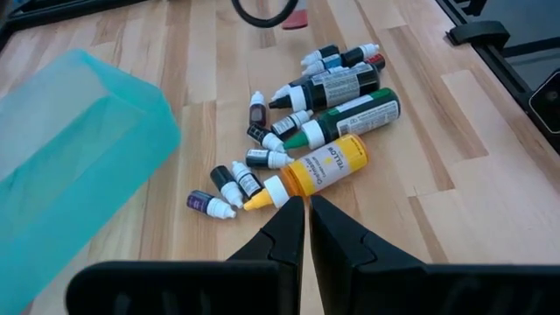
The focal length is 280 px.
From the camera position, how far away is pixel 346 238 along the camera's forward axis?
0.070 m

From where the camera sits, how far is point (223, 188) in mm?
270

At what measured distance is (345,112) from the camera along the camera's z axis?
272 millimetres

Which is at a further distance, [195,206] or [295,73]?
[295,73]

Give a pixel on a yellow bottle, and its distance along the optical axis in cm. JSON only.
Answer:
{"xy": [324, 166], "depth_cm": 24.8}

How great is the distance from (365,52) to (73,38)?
494mm

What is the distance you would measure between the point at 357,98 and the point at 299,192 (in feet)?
0.370

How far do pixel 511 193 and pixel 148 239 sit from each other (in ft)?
1.090

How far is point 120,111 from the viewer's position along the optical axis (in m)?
0.371

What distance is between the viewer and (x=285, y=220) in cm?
8.1

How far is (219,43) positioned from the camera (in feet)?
1.375

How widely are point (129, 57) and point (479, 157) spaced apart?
48.2 centimetres

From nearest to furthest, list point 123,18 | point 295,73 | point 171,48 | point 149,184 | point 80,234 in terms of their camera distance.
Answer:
point 80,234 < point 149,184 < point 295,73 < point 171,48 < point 123,18

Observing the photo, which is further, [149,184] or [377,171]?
[149,184]

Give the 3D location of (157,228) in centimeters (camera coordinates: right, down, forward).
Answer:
(-12.2, 6.7, 27.7)

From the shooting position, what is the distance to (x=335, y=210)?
9.0 centimetres

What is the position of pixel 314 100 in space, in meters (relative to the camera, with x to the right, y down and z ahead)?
(0.035, -0.063, 0.301)

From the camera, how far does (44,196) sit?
31.9cm
